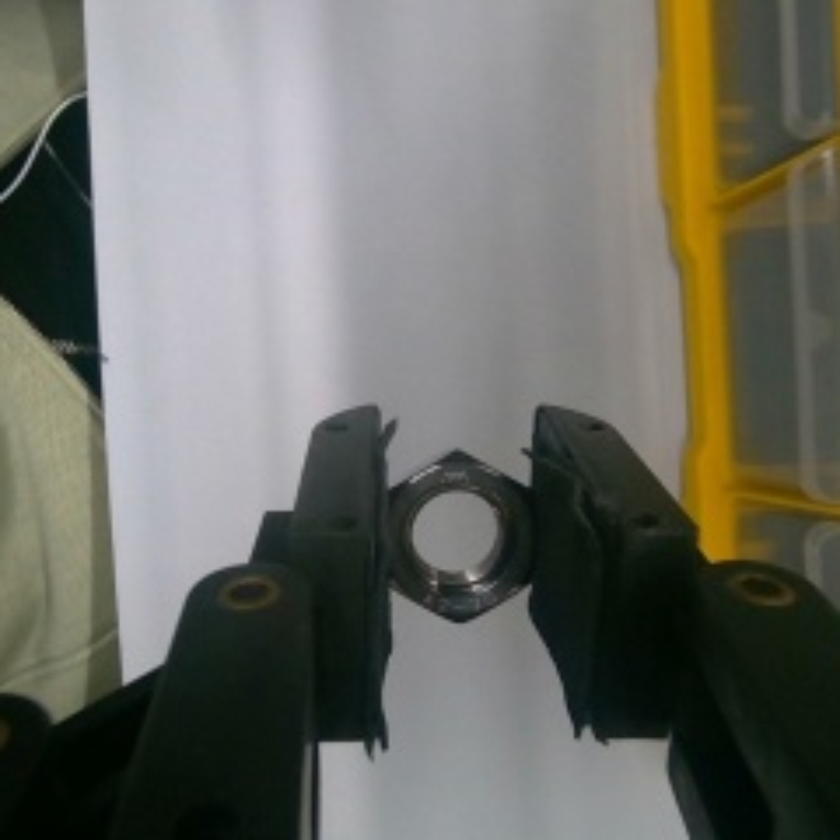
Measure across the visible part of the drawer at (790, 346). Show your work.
True span ≈ 11.1 cm
Endpoints: (782, 186), (797, 486)
Span in pixels = √((797 - 782)² + (486 - 186)²) = 300 px
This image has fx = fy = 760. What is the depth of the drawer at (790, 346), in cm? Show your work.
Distance from the camera = focal length × true span / span in pixels = 760 × 11.1 / 300 = 28.1 cm
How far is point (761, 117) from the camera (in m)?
0.293
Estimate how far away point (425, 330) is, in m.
0.333
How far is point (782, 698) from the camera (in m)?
0.059
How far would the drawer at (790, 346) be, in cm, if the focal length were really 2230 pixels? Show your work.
Distance from the camera = focal length × true span / span in pixels = 2230 × 11.1 / 300 = 82.5 cm
